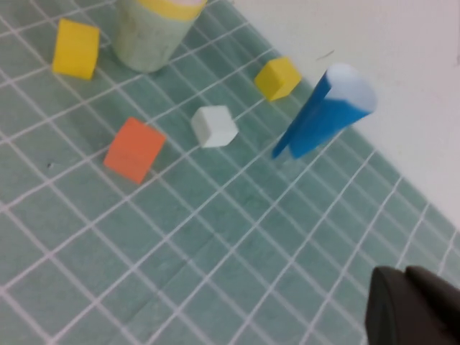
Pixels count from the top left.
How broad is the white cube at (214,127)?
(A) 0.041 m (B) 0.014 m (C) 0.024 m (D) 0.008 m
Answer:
(A) 0.041 m
